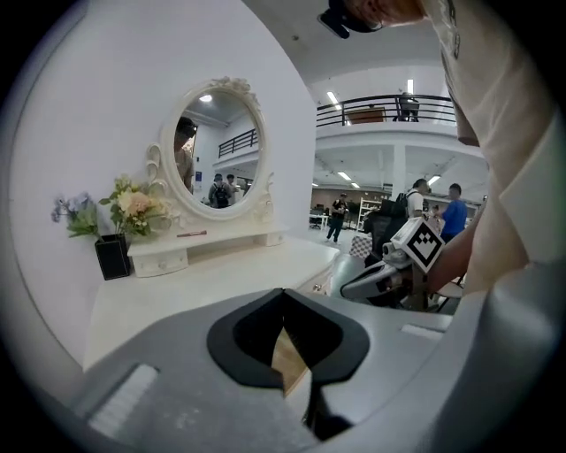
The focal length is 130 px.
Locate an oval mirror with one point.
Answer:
(212, 146)

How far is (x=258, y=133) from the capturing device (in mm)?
686

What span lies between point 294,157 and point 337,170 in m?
4.259

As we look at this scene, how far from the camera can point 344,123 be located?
2657 mm

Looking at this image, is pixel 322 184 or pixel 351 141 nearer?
pixel 351 141

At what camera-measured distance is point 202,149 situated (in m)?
0.505

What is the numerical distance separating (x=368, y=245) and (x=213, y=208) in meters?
3.155

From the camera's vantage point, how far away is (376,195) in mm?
4485

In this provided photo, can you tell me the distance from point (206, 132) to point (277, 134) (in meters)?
0.456

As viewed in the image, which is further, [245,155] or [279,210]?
[279,210]

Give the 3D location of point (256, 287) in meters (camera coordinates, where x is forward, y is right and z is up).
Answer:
(0.373, -0.078, -0.186)

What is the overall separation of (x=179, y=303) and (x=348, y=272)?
94.46 inches

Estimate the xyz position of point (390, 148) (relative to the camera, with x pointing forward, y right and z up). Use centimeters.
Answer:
(215.1, 227.9, 162.7)

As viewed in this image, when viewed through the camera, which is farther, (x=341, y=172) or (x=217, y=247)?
(x=341, y=172)

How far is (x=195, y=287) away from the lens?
12.65 inches

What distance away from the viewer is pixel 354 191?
5.021m

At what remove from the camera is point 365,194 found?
15.477 ft

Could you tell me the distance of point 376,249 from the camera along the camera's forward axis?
4.209 ft
